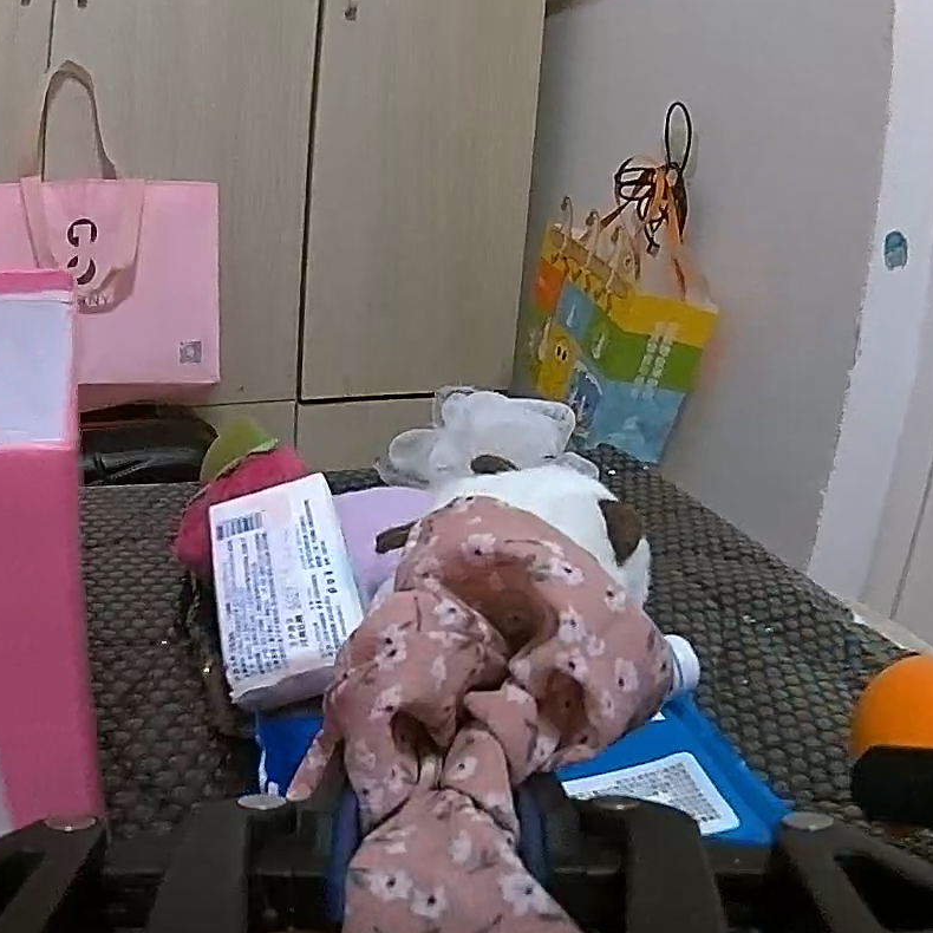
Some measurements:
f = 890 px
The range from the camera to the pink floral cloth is 13.7 centimetres.
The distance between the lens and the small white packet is 26.5 centimetres.
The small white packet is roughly 4.2 centimetres across.
